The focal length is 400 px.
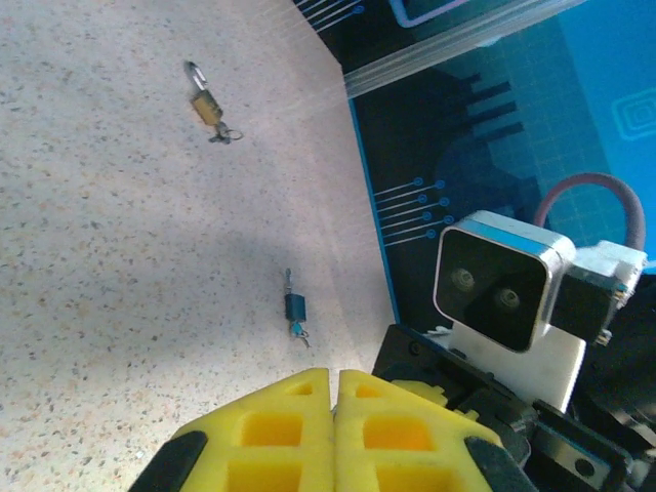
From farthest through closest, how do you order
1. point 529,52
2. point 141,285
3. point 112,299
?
point 529,52
point 141,285
point 112,299

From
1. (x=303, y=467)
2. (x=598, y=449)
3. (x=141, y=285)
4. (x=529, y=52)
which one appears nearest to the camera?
(x=303, y=467)

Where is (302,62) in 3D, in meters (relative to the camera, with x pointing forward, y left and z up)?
(0.618, 0.039, 0.285)

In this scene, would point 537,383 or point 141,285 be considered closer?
point 537,383

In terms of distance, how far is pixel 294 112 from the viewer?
535 millimetres

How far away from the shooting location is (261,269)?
36.8 cm

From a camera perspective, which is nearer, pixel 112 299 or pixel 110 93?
pixel 112 299

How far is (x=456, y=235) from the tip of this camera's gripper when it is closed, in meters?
0.082

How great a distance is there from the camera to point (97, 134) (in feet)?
0.785

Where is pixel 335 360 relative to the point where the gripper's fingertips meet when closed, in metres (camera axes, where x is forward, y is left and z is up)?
(0.367, -0.008, -0.098)

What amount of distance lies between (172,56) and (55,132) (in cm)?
14.5

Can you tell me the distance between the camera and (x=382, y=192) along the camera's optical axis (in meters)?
0.834

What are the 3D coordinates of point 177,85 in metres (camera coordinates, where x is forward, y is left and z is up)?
(0.322, 0.122, 0.130)

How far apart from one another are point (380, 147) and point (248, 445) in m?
0.825

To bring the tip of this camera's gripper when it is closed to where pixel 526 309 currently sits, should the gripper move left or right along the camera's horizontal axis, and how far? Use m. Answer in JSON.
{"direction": "right", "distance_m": 0.068}

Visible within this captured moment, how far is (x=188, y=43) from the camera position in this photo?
34.9cm

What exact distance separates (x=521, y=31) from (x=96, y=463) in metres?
0.898

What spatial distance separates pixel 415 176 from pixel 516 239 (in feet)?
2.270

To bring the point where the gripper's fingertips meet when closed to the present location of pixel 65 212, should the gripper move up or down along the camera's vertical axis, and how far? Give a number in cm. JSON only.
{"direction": "up", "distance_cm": 5.1}

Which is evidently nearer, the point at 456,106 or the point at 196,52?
the point at 196,52

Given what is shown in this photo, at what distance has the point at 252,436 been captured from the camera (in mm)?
72

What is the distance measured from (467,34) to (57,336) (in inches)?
33.05

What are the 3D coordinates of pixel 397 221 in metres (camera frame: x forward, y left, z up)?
(0.814, -0.141, 0.048)

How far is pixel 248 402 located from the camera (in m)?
0.074

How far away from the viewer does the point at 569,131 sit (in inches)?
27.63

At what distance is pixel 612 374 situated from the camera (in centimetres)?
18.9

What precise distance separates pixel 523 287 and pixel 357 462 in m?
0.103
